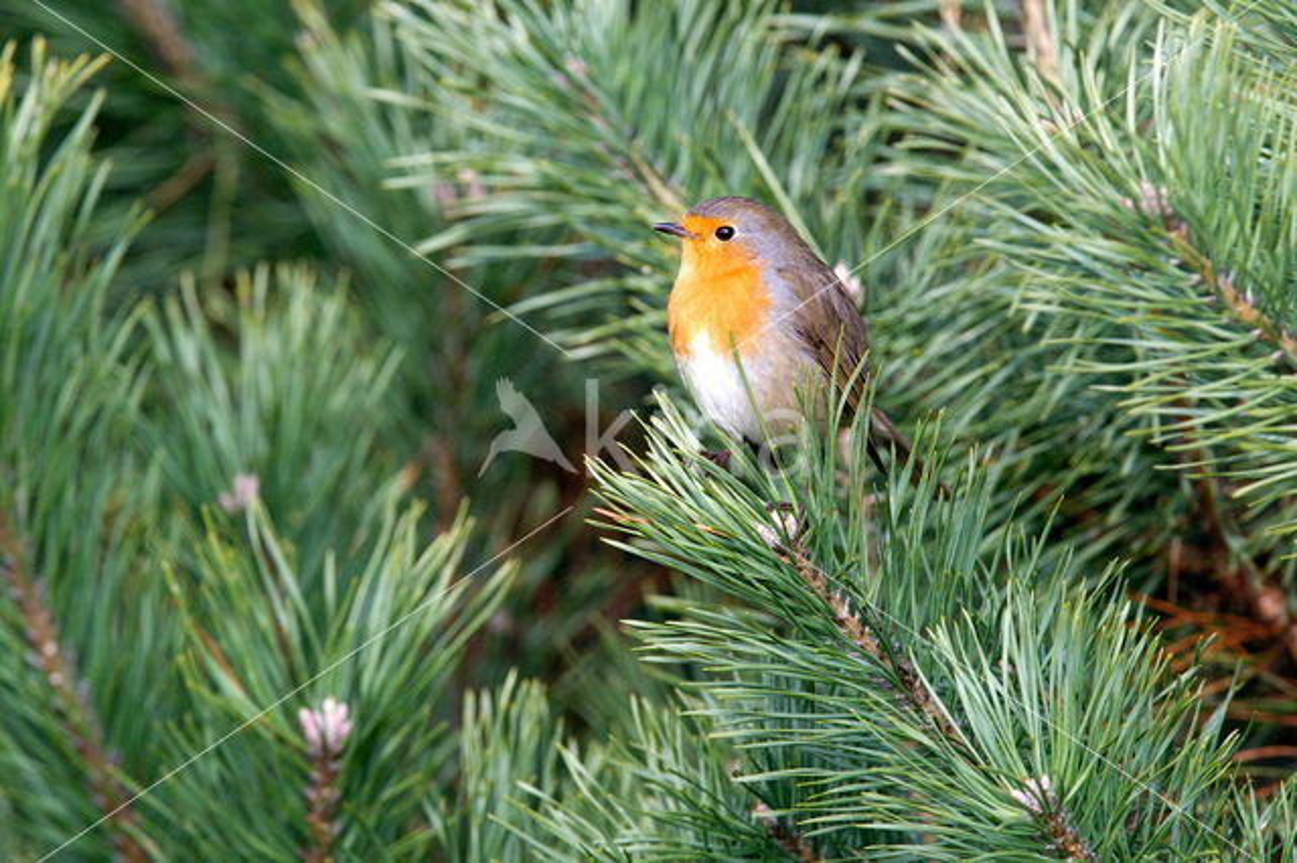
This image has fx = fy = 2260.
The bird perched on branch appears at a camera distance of 94.8 centimeters.
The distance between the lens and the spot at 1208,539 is 80.8 centimeters.
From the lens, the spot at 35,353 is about 80.8 centimeters away.
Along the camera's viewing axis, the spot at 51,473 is 79.8 centimeters out.
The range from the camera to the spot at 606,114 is 84.7 centimeters.
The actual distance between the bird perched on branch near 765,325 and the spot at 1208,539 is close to 22.3 centimeters.
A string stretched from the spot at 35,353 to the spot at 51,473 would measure 4.4 centimeters.
